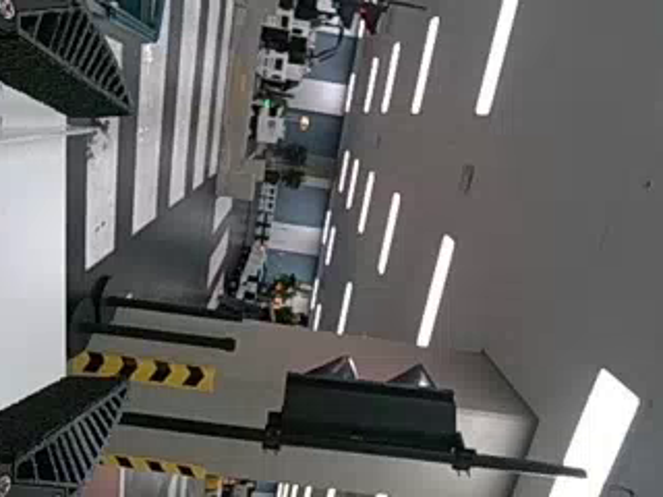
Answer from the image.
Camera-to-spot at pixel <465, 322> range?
12.7 feet
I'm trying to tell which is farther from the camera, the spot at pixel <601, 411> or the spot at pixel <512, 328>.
the spot at pixel <512, 328>
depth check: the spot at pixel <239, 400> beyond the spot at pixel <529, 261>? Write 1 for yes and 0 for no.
0
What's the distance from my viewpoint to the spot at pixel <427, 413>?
6.2 feet
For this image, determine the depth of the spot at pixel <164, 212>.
12.8 feet
